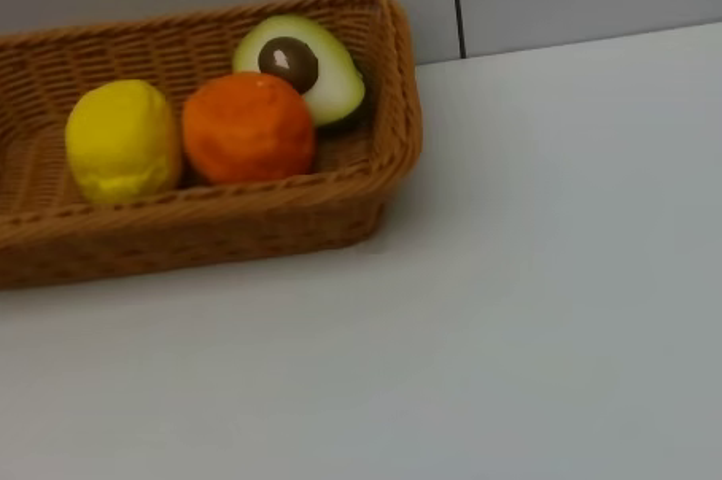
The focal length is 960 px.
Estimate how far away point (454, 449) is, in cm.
45.2
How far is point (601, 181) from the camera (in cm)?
57.1
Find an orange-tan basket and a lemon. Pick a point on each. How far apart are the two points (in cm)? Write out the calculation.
Orange-tan basket: pixel (169, 234), depth ≈ 51.1 cm
Lemon: pixel (121, 140), depth ≈ 52.0 cm
Difference in the image plane ≈ 5.9 cm
Depth difference = 52.0 − 51.1 = 0.9 cm
Straight-line distance = √(difference in the image plane² + depth difference²) = √(5.9² + 0.9²) = 6.0 cm
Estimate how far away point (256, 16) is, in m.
0.605
